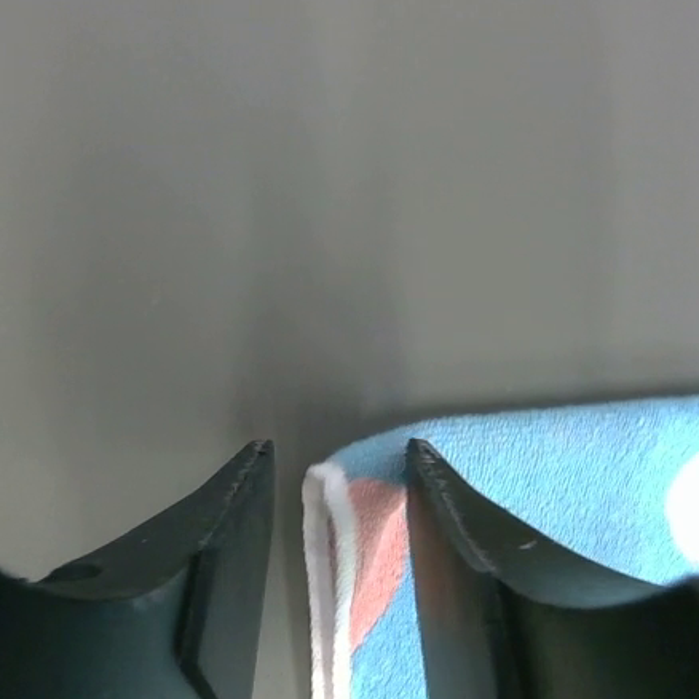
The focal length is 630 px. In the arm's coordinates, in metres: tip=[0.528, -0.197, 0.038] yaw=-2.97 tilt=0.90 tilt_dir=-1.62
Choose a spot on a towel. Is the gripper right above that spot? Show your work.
Towel: pixel (667, 490)
Going straight down, the gripper lands at: (328, 451)
Gap right in the image: about 0.104 m
Gap up in the image: about -0.016 m
Image right, in the arm's axes = (cos(yaw), sin(yaw)) = (cos(-2.97), sin(-2.97)) = (-0.985, -0.171)
Image up, in the arm's axes = (-sin(yaw), cos(yaw)) = (0.171, -0.985)
Move = gap right * image right + gap up * image up = 0.104 * (-0.985, -0.171) + (-0.016) * (0.171, -0.985) = (-0.105, -0.002) m
Target = tip + move = (0.528, -0.197) + (-0.105, -0.002) = (0.423, -0.199) m
Distance to move = sqrt((-0.105)^2 + (-0.002)^2) = 0.105 m
Lined up (within 0.02 m)? 0.105 >= 0.02, so no
